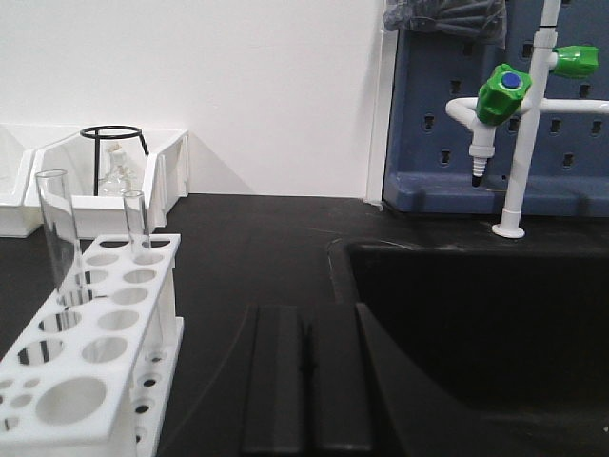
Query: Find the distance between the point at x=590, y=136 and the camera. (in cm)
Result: 79.1 centimetres.
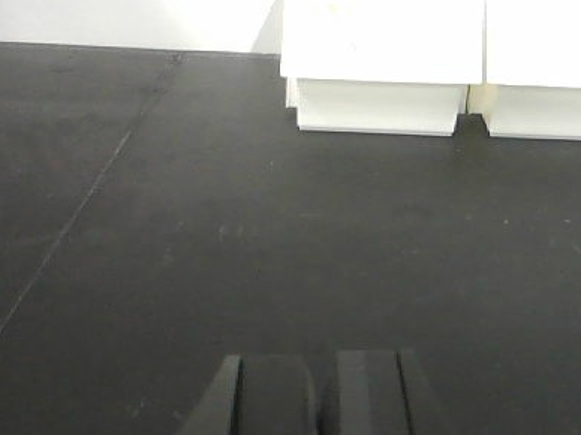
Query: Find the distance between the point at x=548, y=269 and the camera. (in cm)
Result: 43.4 centimetres.
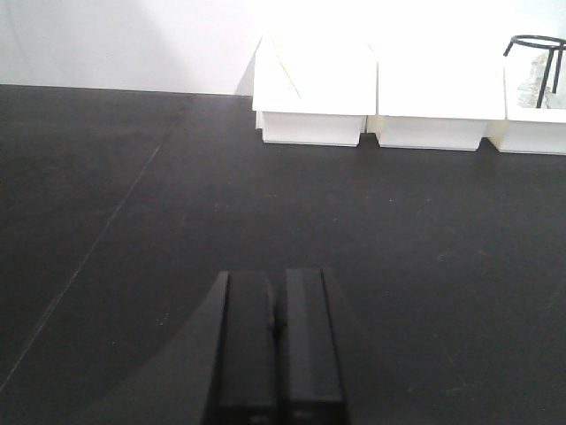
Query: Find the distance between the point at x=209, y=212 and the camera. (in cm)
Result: 44.3 centimetres.
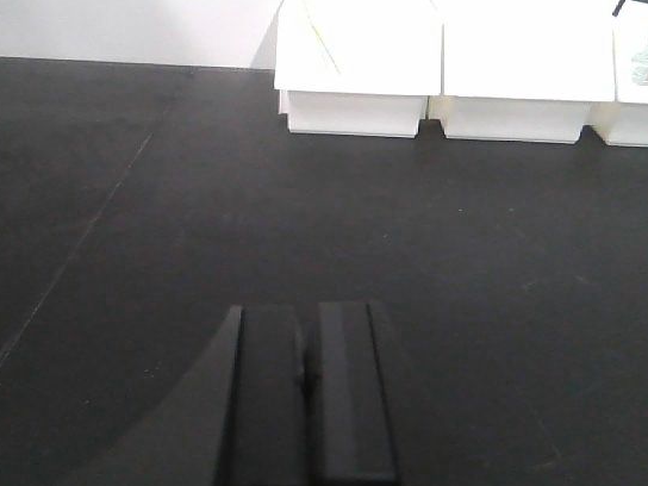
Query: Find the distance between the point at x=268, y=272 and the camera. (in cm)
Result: 39.7 centimetres.
